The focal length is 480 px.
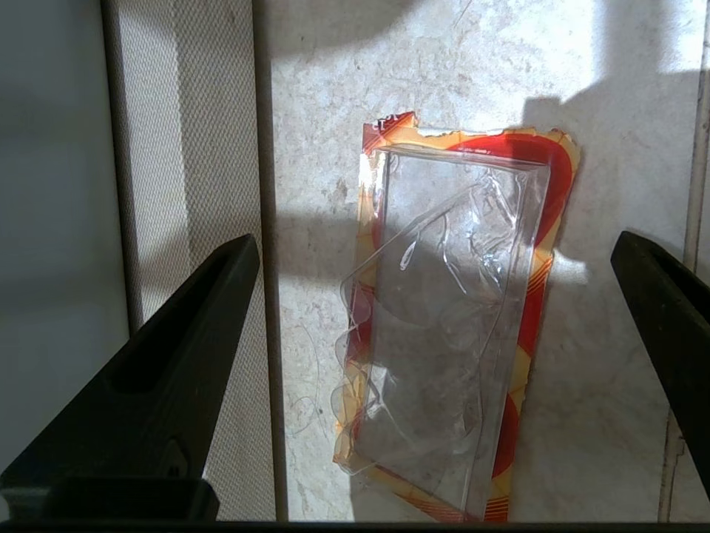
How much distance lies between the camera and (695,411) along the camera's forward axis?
85 millimetres

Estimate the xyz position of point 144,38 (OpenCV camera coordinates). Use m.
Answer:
(-0.065, -0.071, 0.156)

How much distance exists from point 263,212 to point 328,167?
0.04 meters

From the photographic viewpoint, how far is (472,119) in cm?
13.6

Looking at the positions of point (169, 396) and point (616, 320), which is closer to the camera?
point (169, 396)

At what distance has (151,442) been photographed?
7.4cm

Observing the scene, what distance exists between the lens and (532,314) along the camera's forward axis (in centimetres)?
13.6

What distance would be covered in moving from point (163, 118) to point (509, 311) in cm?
12.4

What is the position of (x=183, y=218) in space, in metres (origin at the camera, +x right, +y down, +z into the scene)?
(-0.056, -0.016, 0.163)

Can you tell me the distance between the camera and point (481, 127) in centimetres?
13.5

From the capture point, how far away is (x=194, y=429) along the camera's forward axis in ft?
0.30

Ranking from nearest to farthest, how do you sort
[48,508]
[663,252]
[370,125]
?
[48,508]
[663,252]
[370,125]

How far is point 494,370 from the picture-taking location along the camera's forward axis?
14.4cm

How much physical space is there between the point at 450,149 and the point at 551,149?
0.094ft

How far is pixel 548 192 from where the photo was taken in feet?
0.42

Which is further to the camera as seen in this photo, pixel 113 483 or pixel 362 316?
pixel 362 316

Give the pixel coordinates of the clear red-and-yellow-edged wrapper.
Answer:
(446,326)
